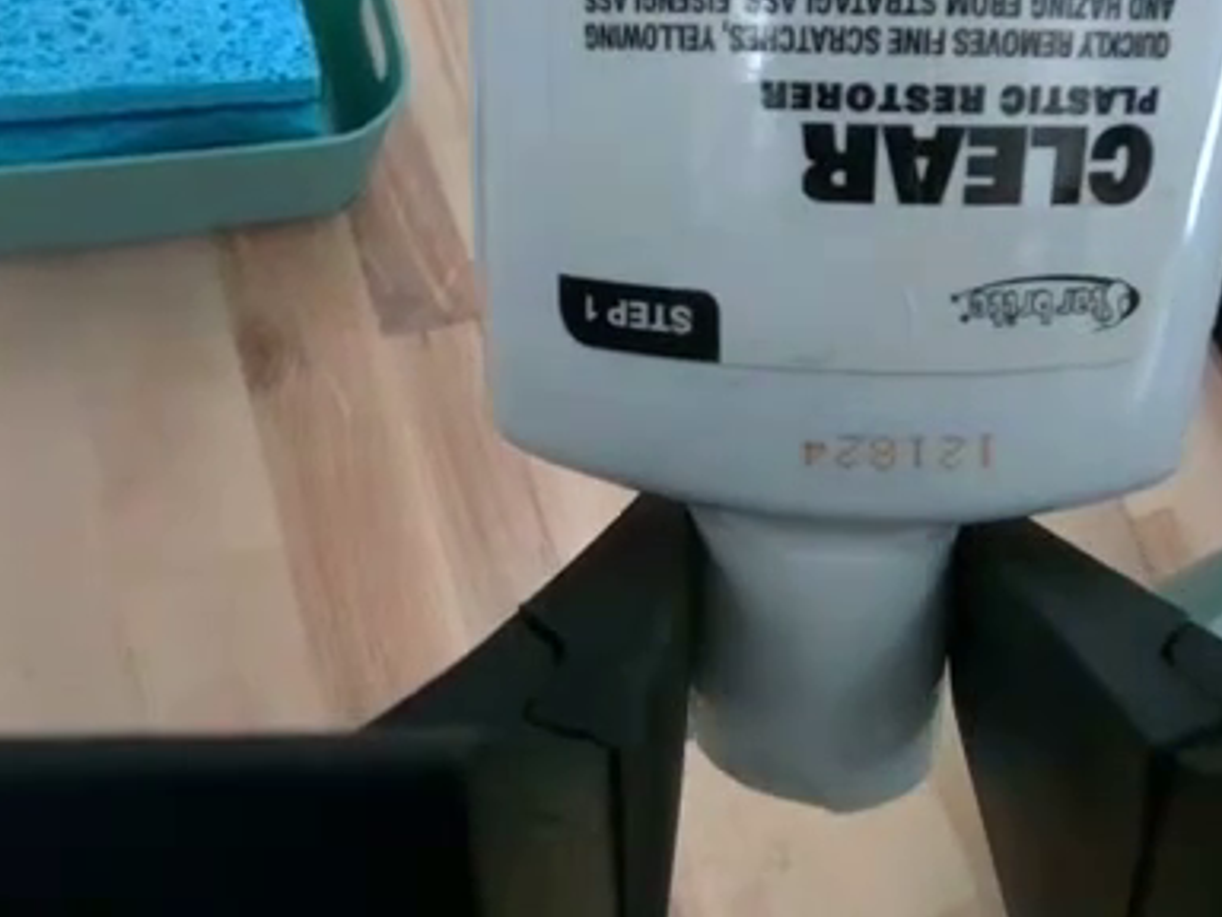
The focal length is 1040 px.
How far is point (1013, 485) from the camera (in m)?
0.080
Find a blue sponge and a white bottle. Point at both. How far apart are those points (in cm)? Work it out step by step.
Blue sponge: at (46, 14), depth: about 27.2 cm
White bottle: at (873, 1), depth: about 6.9 cm
Offset across the image: about 20.1 cm
Depth offset = 27.2 - 6.9 = 20.3 cm
Total distance = sqrt(offset across the image^2 + depth offset^2) = sqrt(20.1^2 + 20.3^2) = 28.6 cm
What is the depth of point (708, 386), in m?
0.079
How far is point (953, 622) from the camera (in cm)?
9.4
